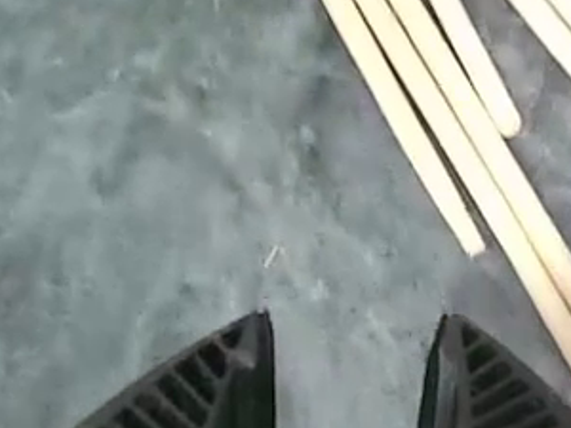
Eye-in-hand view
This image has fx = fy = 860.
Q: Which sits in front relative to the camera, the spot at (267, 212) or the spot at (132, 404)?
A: the spot at (132, 404)
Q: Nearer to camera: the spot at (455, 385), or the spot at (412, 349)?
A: the spot at (455, 385)
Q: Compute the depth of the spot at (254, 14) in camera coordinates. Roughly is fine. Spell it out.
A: one hundred eighty-two millimetres
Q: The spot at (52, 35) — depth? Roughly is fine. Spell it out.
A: one hundred eighty-seven millimetres
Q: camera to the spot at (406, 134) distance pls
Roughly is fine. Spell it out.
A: one hundred seventy-six millimetres
